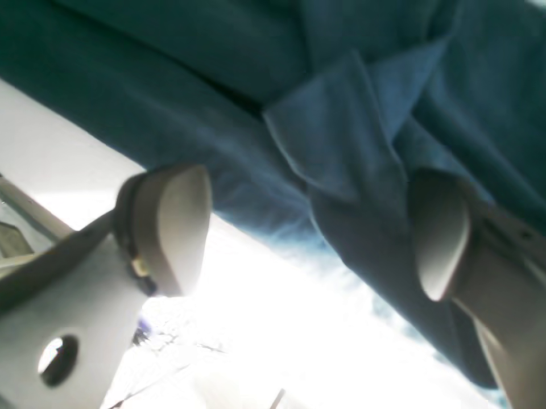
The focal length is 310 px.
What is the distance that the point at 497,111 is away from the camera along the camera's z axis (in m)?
0.14

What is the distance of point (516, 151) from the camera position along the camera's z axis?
143 mm

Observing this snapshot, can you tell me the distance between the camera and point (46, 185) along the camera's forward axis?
252mm

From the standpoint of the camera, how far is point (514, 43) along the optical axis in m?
0.14

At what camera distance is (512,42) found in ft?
0.45

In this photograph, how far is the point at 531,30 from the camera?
0.13 meters

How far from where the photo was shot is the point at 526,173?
0.14 m

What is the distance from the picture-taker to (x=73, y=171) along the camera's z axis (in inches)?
9.56

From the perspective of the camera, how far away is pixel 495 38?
0.14 meters
